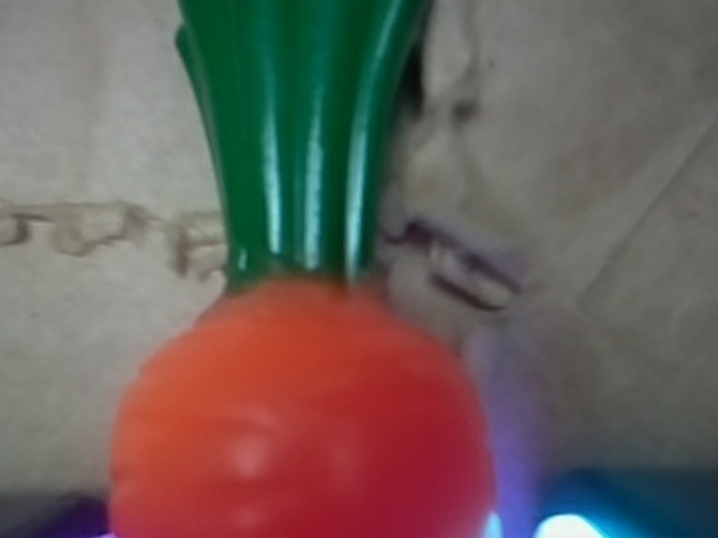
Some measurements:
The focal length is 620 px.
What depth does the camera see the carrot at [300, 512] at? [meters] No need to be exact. Roughly 0.04 m from the viewpoint.
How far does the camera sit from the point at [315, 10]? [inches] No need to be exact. 2 in from the camera.
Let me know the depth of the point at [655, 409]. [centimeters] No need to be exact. 6 cm, roughly.
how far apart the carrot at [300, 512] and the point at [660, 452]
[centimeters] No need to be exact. It comes to 4 cm.
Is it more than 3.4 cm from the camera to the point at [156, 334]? yes
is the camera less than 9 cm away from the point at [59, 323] yes
